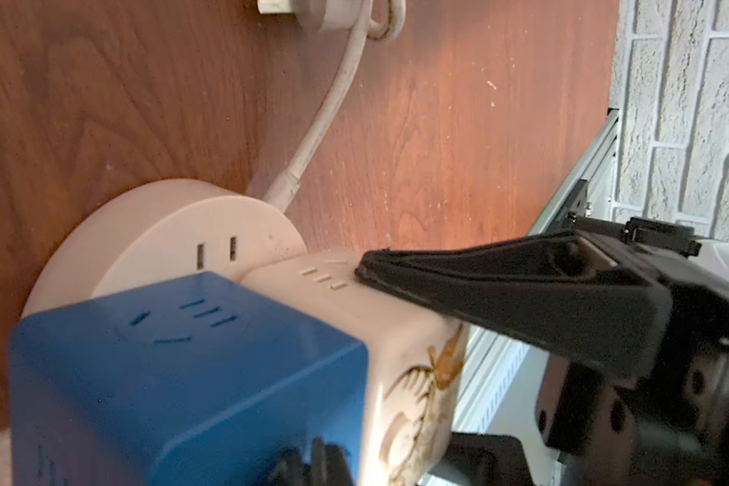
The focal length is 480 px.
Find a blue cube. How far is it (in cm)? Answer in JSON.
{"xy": [168, 383], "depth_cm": 9.2}
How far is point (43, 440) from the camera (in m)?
0.101
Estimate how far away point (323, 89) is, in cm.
21.3
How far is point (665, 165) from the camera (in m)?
0.784
